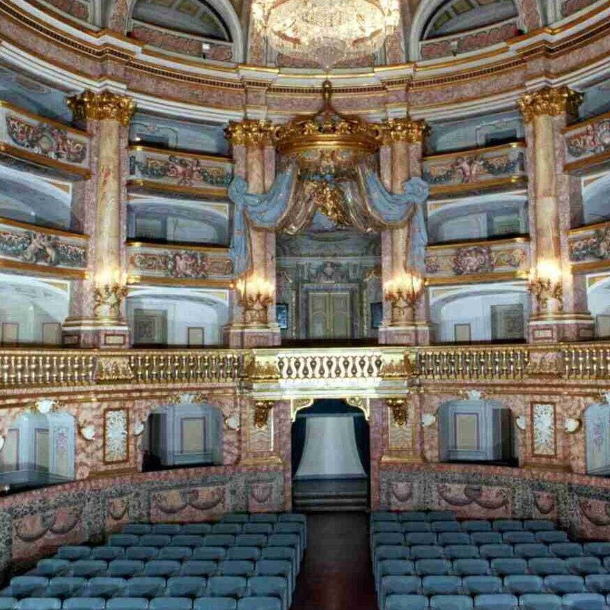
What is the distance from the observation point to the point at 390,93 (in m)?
18.7

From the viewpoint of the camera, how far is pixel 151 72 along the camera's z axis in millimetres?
17784

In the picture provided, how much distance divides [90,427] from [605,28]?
48.2 feet

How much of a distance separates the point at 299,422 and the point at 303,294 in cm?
382

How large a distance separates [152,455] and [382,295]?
7.75 meters

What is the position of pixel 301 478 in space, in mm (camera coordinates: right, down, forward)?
(-112, 5245, 20932)

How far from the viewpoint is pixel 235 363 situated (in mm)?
17720

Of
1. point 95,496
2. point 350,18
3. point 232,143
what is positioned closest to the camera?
point 350,18

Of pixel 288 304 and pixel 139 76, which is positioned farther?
pixel 288 304

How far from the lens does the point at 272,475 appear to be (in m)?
17.7

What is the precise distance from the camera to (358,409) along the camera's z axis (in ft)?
63.1

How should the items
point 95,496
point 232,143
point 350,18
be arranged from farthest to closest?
point 232,143, point 95,496, point 350,18

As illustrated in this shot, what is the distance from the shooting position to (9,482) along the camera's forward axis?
16.7m

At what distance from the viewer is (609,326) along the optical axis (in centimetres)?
1725

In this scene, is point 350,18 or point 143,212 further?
point 143,212

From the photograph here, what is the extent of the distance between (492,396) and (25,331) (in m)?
11.6

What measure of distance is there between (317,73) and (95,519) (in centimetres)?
1269

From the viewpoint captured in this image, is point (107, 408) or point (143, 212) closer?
point (107, 408)

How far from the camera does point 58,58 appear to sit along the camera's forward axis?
1612cm

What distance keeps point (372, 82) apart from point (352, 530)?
11.8m

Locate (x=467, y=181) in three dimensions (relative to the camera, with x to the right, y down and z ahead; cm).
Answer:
(429, -326, 1812)

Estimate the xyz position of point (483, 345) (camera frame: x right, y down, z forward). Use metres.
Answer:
(4.51, 1.01, 17.34)

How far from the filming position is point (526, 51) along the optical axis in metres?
16.9
